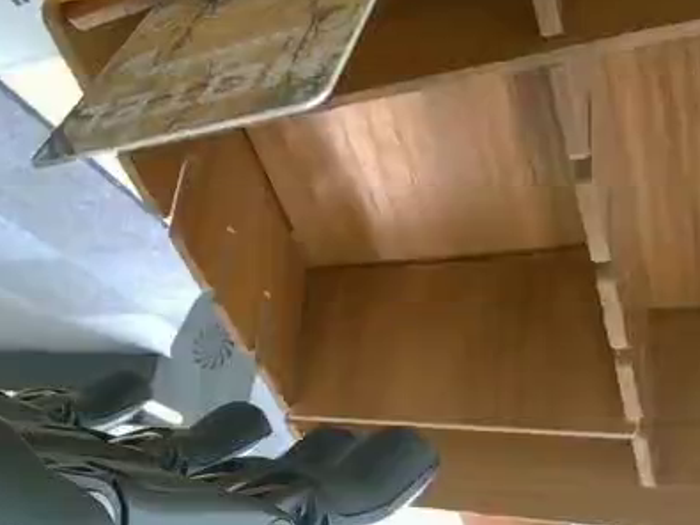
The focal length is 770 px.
The spot at (541, 479) lies at roughly 0.226 meters from the camera.
The 3D distance between the spot at (52, 368) and the spot at (192, 107) comes to 3.955 meters.
In the depth comparison of the spot at (591, 194) and the spot at (192, 107), the closer one is the spot at (192, 107).
The spot at (543, 486) sits 0.225 meters from the camera.
Between the spot at (52, 368) and the spot at (536, 371), the object deeper in the scene is the spot at (52, 368).
The z-distance from the camera to the spot at (303, 29) is 0.114 meters.
The spot at (541, 479) and the spot at (543, 486) sit about 0.002 meters from each other.
